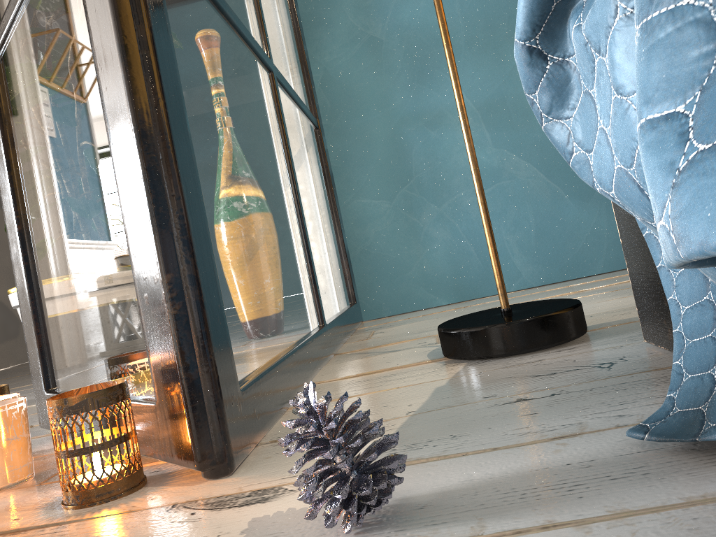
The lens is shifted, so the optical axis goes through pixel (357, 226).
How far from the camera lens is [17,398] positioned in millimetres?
789

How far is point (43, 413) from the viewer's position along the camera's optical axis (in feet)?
3.43

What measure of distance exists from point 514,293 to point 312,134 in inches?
30.3

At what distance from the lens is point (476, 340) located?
3.00 feet

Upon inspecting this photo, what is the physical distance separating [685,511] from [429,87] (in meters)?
1.74

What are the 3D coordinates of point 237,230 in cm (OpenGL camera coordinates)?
(-16, -1, -83)

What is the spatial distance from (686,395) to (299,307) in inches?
29.4

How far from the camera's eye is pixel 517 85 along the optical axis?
1.95 metres

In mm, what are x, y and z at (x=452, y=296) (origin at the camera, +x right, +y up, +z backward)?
(296, -220, -1944)

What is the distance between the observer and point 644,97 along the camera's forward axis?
7.8 inches

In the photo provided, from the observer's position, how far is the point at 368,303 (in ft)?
6.46

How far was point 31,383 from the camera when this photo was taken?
2276 millimetres

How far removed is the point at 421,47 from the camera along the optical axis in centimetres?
199

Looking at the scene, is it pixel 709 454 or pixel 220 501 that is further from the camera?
pixel 220 501

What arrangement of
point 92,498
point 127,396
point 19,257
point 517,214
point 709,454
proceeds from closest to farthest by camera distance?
1. point 709,454
2. point 92,498
3. point 127,396
4. point 19,257
5. point 517,214

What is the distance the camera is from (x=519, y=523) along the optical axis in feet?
1.23

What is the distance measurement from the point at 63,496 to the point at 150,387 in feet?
0.43

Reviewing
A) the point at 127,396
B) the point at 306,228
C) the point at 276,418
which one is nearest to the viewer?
the point at 127,396

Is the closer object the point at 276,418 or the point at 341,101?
the point at 276,418

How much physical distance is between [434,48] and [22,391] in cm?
173

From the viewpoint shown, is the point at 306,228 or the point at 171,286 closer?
the point at 171,286

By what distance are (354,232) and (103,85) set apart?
1.36 meters

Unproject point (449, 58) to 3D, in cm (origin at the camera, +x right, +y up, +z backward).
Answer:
(15, 28, -103)
